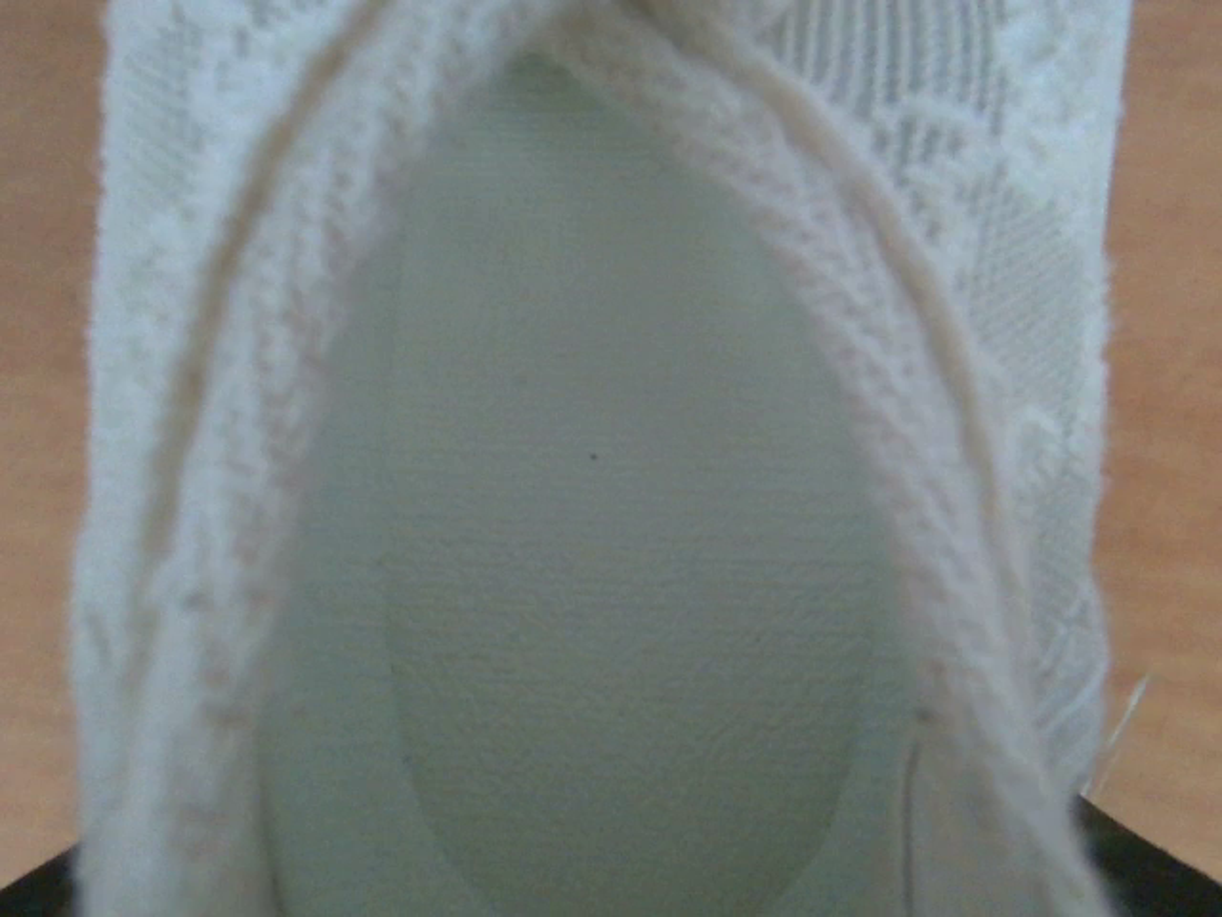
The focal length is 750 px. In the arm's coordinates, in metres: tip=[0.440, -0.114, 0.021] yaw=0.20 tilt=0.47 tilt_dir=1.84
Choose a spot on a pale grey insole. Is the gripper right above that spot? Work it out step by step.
Pale grey insole: pixel (592, 574)
Where the gripper would land: (609, 731)
Error right in the image ≈ -0.002 m
Error up in the image ≈ 0.021 m
Image right, in the arm's axes = (cos(yaw), sin(yaw)) = (cos(0.20), sin(0.20)) = (0.980, 0.199)
Image up, in the arm's axes = (-sin(yaw), cos(yaw)) = (-0.199, 0.980)
Move = error right × image right + error up × image up = -0.002 × (0.980, 0.199) + 0.021 × (-0.199, 0.980) = (-0.006, 0.020) m
Goal = tip + move = (0.440, -0.114) + (-0.006, 0.020) = (0.434, -0.094) m
Distance to move = √((-0.006)² + 0.020²) = 0.021 m
Lined up (within 0.02 m)? 0.021 ≥ 0.02, so no
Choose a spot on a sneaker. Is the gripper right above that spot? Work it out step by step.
Sneaker: pixel (611, 476)
Where the gripper would land: (609, 731)
Error right in the image ≈ 0.000 m
Error up in the image ≈ 0.033 m
Image right, in the arm's axes = (cos(yaw), sin(yaw)) = (cos(0.20), sin(0.20)) = (0.980, 0.199)
Image up, in the arm's axes = (-sin(yaw), cos(yaw)) = (-0.199, 0.980)
Move = error right × image right + error up × image up = 0.000 × (0.980, 0.199) + 0.033 × (-0.199, 0.980) = (-0.007, 0.032) m
Goal = tip + move = (0.440, -0.114) + (-0.007, 0.032) = (0.433, -0.082) m
Distance to move = √((-0.007)² + 0.032²) = 0.033 m
Lined up (within 0.02 m)? 0.033 ≥ 0.02, so no
